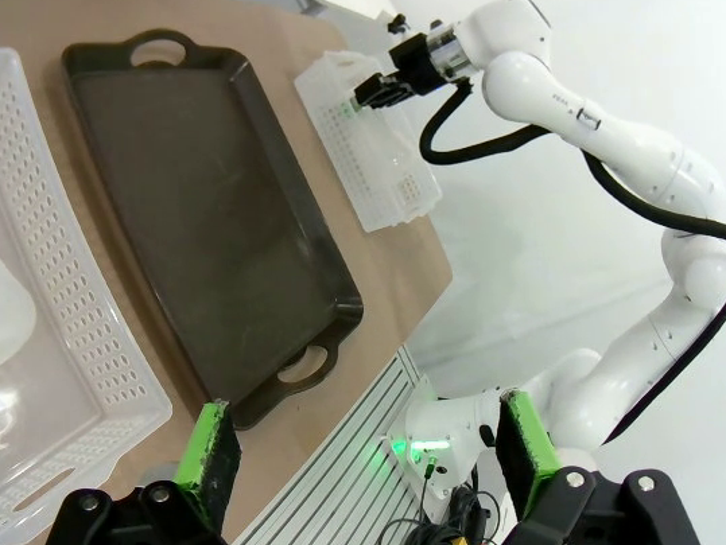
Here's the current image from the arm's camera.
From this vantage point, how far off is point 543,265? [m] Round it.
1.61
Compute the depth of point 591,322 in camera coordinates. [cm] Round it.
160
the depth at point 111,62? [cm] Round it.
41
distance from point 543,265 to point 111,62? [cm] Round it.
149
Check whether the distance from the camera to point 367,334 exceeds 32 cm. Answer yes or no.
yes
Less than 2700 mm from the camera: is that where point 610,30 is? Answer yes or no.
yes
